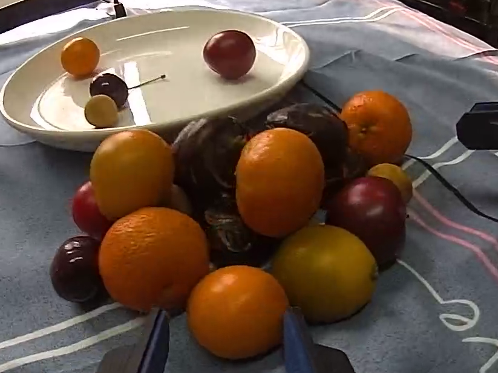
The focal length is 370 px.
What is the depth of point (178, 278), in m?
0.13
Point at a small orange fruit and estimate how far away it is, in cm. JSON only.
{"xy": [236, 309], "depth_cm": 11.9}
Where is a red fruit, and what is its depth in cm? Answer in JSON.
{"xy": [367, 208], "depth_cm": 14.7}
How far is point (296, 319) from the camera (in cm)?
11.2
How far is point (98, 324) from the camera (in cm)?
15.1
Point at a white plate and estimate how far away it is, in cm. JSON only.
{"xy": [41, 101], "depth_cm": 27.9}
